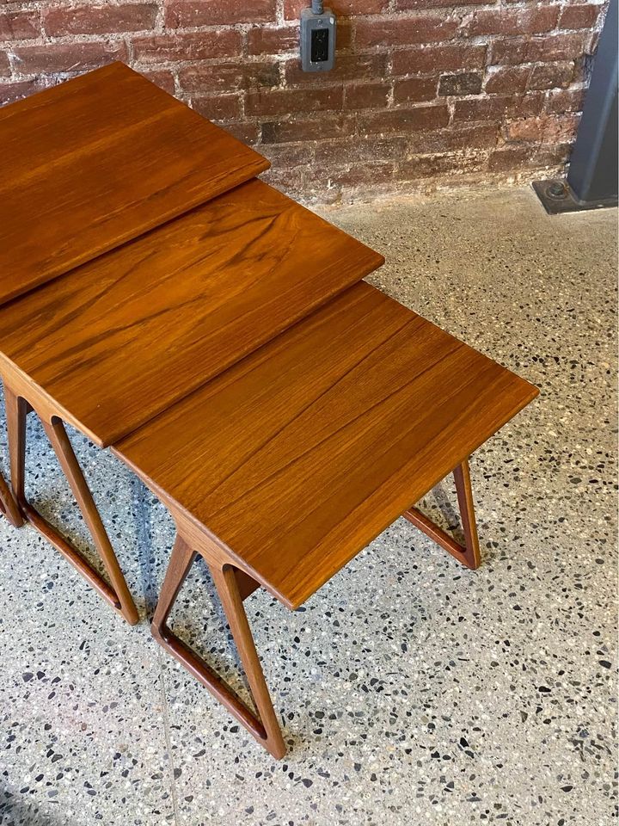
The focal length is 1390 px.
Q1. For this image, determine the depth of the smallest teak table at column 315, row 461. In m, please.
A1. ~1.64 m

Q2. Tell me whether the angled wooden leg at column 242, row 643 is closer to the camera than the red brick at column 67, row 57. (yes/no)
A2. yes

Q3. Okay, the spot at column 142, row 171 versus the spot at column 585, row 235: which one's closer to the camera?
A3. the spot at column 142, row 171

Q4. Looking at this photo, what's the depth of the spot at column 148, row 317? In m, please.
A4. ~1.76 m

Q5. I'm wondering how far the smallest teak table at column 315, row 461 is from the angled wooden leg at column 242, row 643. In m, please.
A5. ~0.26 m

